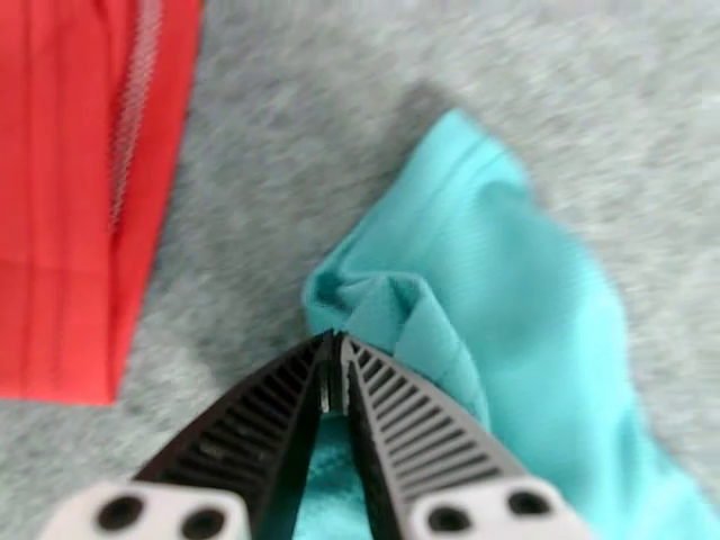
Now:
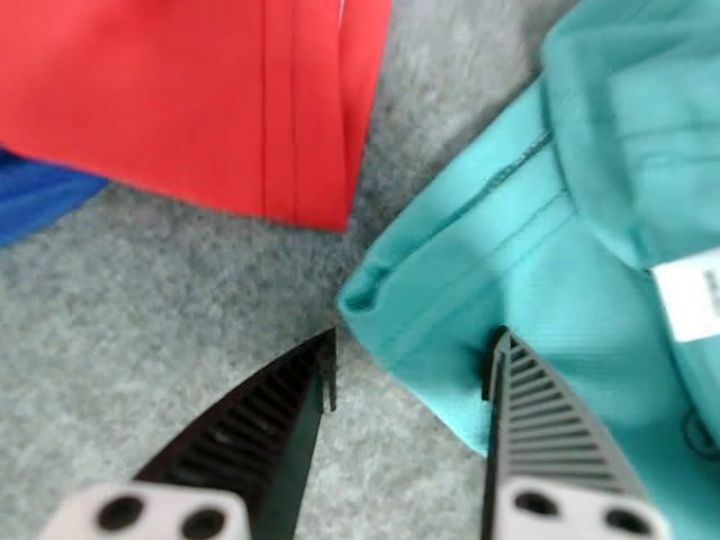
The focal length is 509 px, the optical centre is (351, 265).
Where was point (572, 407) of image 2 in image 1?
on the gripper
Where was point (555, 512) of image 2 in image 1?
on the gripper
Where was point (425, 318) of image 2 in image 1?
hidden
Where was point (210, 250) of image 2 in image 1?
out of view
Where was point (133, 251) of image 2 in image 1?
out of view
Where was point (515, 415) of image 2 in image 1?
on the gripper
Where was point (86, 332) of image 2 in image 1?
out of view
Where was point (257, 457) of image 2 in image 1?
on the gripper
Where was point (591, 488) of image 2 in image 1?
on the gripper
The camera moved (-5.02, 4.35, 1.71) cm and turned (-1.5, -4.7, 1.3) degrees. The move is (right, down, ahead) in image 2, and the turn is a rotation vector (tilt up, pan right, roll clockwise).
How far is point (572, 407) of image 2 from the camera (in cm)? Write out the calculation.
In image 1: it moves with the camera, so can't triangulate
Depth ~ 9.6 cm
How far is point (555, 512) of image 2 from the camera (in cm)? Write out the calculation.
In image 1: it moves with the camera, so can't triangulate
Depth ~ 7.4 cm
